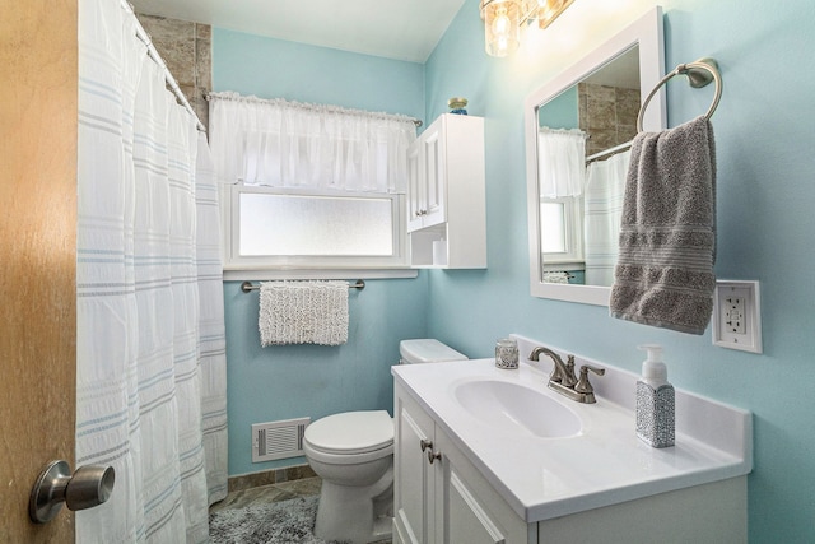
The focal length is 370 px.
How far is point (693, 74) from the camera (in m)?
0.78
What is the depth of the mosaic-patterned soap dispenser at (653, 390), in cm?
75.3
